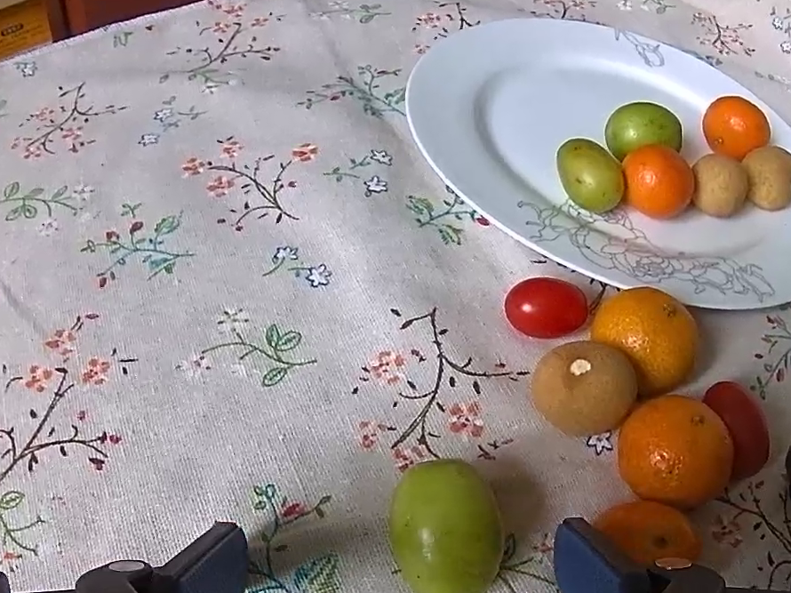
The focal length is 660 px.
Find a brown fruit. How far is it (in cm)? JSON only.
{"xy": [584, 382], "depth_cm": 17.6}
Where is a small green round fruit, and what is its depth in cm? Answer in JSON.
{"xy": [446, 527], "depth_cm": 14.9}
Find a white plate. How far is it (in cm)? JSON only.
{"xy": [495, 93], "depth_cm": 28.3}
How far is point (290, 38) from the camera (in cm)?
30.3
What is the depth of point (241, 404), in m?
0.190
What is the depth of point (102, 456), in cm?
17.5
